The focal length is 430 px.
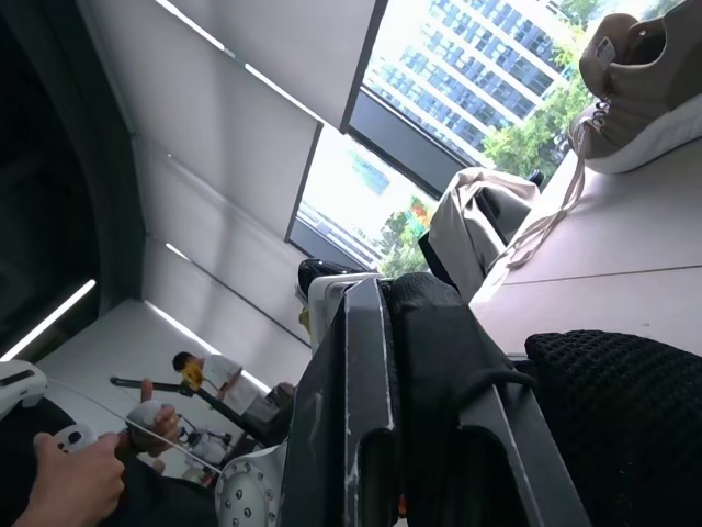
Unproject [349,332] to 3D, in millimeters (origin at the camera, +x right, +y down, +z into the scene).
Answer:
(0, 11, 70)

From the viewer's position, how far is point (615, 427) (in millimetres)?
91

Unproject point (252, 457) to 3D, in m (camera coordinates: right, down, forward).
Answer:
(-0.058, 0.119, 0.267)

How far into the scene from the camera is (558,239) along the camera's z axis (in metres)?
0.522

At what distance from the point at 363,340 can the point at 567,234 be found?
51.0 centimetres

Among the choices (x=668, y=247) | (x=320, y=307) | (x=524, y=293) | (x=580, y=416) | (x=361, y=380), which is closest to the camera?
(x=361, y=380)

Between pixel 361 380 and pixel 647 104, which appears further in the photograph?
pixel 647 104

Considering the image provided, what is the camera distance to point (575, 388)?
0.309ft

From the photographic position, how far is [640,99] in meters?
0.385

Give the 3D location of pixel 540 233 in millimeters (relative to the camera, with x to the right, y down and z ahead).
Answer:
(260, -42, 588)

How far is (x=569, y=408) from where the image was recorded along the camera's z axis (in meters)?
0.094

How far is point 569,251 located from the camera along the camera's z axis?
0.475m

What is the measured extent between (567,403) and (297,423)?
6.4 centimetres

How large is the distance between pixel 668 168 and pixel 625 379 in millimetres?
396

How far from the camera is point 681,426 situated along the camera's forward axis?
0.090 m

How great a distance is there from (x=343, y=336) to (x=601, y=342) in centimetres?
6.8

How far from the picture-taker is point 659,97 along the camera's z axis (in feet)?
1.209

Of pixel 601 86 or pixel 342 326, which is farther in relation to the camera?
pixel 601 86

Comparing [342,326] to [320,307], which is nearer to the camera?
[342,326]

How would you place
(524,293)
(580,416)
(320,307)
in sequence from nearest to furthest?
(580,416) < (320,307) < (524,293)

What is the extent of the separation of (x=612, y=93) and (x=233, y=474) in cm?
45.5

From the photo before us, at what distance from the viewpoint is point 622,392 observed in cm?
9.2
